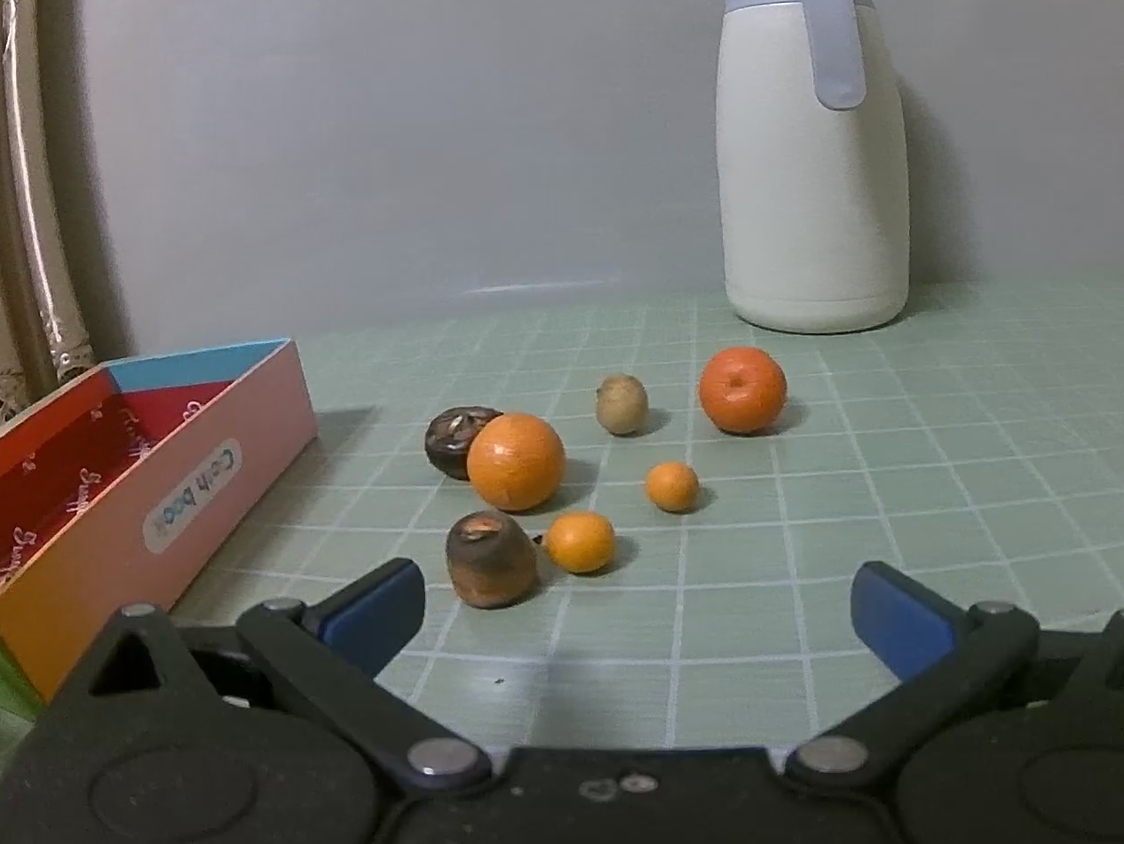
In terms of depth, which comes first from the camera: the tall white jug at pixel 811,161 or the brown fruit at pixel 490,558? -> I'd say the brown fruit.
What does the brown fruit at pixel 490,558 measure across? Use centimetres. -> It measures about 2.9 cm.
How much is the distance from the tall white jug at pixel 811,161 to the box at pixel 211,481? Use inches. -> About 13.5 in apart.
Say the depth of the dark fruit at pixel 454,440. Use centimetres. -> Roughly 27.0 cm.
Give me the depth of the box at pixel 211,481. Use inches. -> Roughly 9.2 in from the viewpoint.
